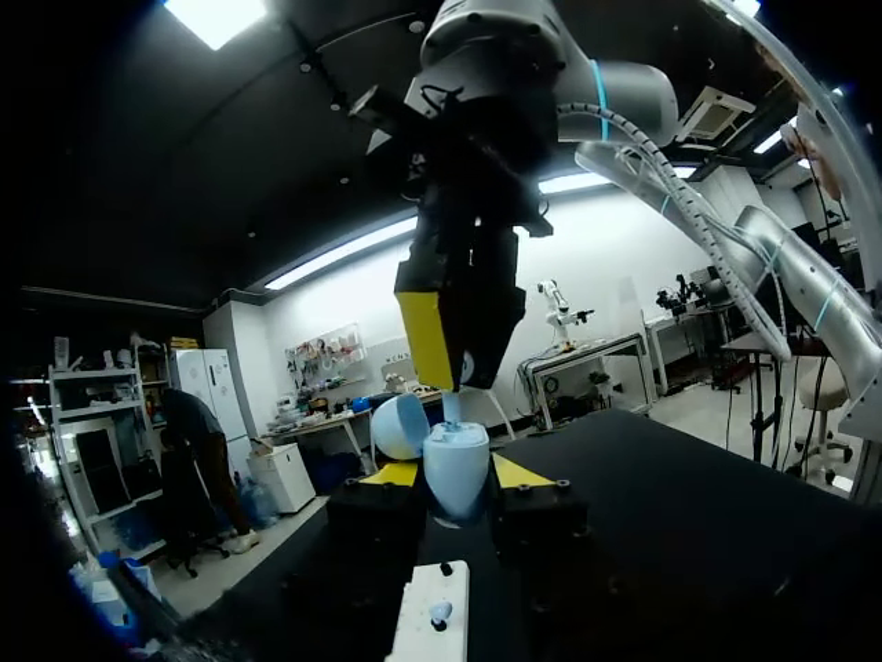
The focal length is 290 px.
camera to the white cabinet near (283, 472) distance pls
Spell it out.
two hundred twelve centimetres
